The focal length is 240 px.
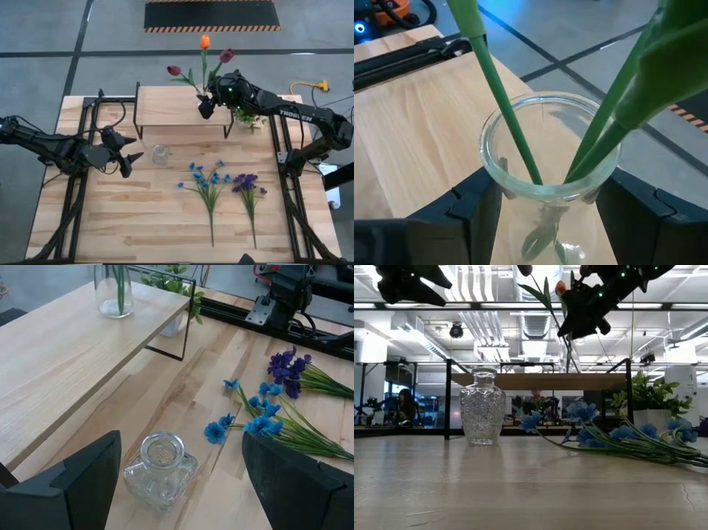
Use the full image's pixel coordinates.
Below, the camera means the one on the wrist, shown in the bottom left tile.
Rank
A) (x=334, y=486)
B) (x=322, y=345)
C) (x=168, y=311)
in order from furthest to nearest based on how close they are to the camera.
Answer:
(x=322, y=345), (x=168, y=311), (x=334, y=486)

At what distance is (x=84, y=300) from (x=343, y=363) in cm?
59.4

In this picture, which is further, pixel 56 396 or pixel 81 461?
pixel 56 396

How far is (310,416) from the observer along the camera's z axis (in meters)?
0.465

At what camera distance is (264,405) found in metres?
0.455

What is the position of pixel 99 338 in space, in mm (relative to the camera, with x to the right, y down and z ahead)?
(-110, -84, 332)

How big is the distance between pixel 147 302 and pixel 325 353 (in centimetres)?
47.0

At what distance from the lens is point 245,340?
62.6 centimetres

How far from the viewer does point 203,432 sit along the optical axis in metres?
0.415

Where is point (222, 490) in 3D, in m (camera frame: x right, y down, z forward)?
(0.065, 0.135, 0.349)

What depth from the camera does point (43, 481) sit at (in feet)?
0.194

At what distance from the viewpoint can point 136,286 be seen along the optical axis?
1.489ft

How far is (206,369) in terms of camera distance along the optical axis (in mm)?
534

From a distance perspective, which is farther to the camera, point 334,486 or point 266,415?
point 266,415

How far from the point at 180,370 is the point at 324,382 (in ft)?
0.982

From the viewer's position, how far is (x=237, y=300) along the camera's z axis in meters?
0.769

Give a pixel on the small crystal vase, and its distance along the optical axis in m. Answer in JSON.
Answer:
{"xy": [160, 471], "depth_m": 0.241}

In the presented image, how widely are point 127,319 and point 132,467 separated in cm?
23.1
